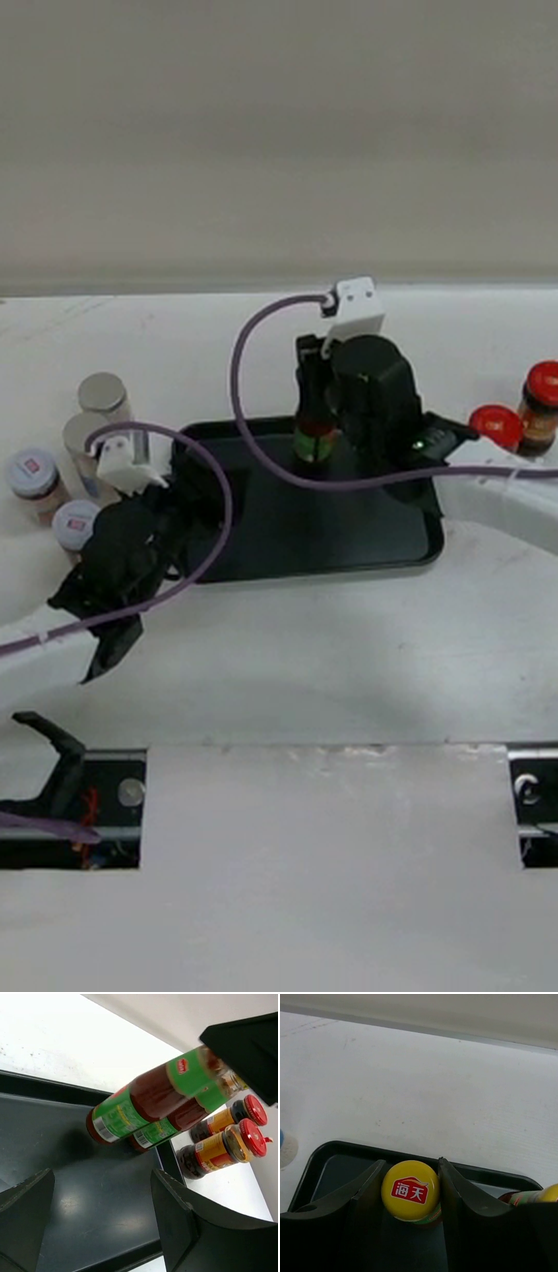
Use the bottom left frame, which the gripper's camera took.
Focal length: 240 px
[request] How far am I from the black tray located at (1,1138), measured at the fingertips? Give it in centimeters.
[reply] Approx. 16.1 centimeters.
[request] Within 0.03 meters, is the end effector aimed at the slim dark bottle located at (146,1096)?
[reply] No.
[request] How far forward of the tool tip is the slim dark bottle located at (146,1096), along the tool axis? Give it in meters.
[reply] Approx. 0.109 meters.
